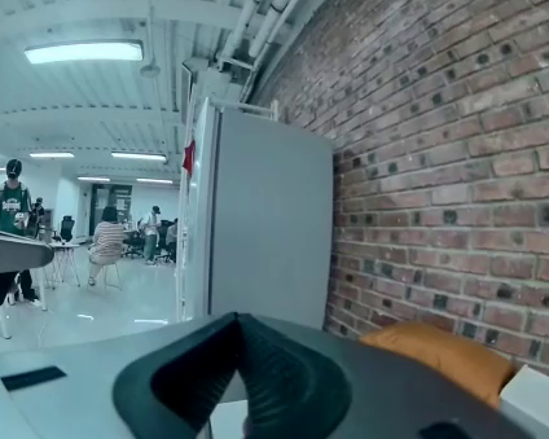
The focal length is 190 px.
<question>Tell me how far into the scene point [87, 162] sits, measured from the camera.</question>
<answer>The distance from the camera to point [87, 162] is 3.04 m.</answer>
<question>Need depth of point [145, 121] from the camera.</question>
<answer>The range from the camera to point [145, 121] is 2.56 m.</answer>
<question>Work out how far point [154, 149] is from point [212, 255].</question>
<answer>Point [154, 149] and point [212, 255] are 4.03 m apart.</answer>
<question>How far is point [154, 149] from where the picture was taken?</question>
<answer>The range from the camera to point [154, 149] is 3.48 m.</answer>
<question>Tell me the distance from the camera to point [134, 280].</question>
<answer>Judging by eye, point [134, 280] is 2.70 m from the camera.</answer>
